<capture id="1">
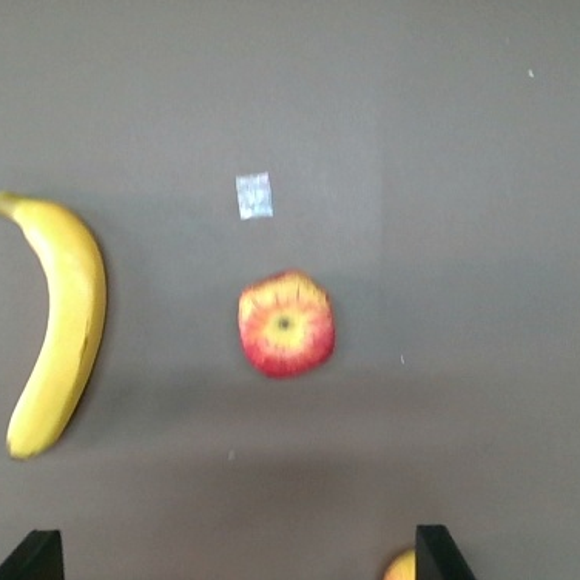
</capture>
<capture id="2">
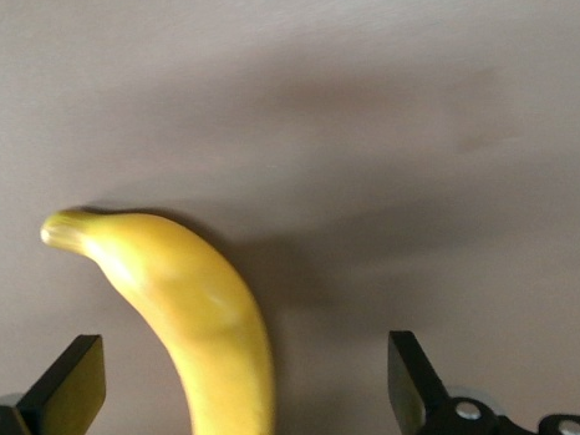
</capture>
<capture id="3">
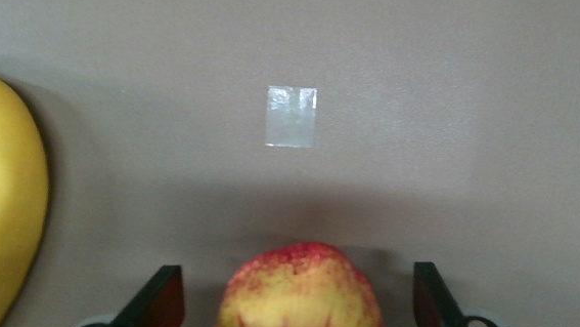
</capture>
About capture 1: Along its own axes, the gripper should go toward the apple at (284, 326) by 1 cm to the right and 3 cm up.
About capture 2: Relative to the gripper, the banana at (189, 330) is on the left.
